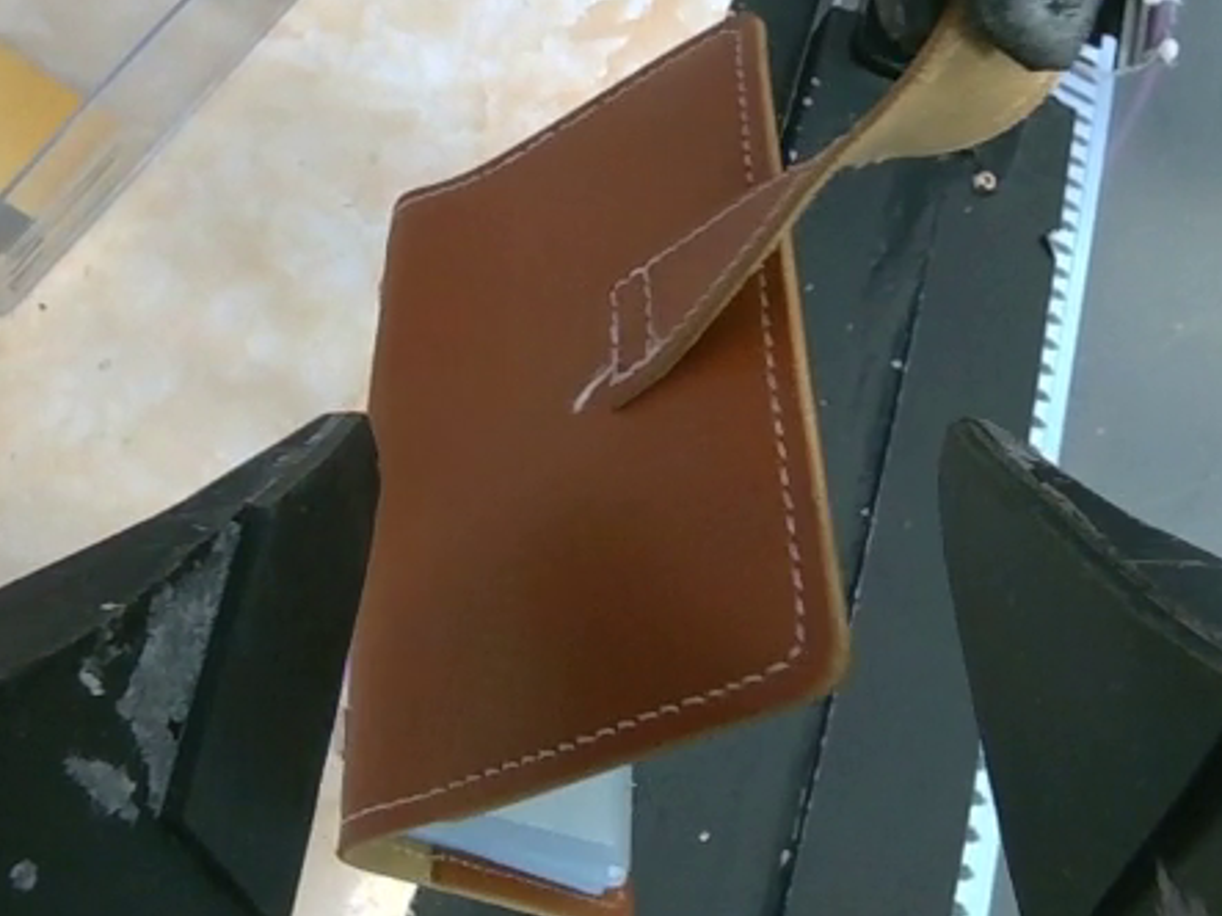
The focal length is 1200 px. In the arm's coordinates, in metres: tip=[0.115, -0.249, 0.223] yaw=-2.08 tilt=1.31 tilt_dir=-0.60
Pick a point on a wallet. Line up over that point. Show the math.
Wallet: pixel (599, 600)
Going straight down, the gripper lands at: (648, 453)
Gap right in the picture ≈ -0.008 m
Gap up in the picture ≈ -0.019 m
Picture right, in the arm's axes = (cos(yaw), sin(yaw)) = (cos(-2.08), sin(-2.08)) = (-0.487, -0.873)
Picture up, in the arm's axes = (-sin(yaw), cos(yaw)) = (0.873, -0.487)
Move = gap right * picture right + gap up * picture up = -0.008 * (-0.487, -0.873) + (-0.019) * (0.873, -0.487) = (-0.013, 0.016) m
Goal = tip + move = (0.115, -0.249) + (-0.013, 0.016) = (0.102, -0.233) m
Length of the move = sqrt((-0.013)^2 + 0.016^2) = 0.021 m
Lined up before moving (within 0.02 m)? 0.021 >= 0.02, so no
